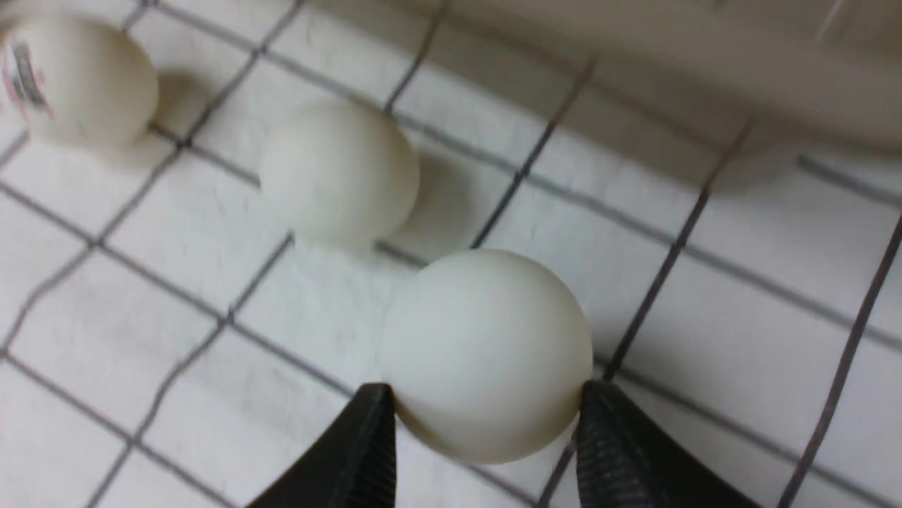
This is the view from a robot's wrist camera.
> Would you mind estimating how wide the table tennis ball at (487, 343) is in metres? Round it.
around 0.04 m
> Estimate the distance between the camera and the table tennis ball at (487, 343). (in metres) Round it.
around 0.11 m
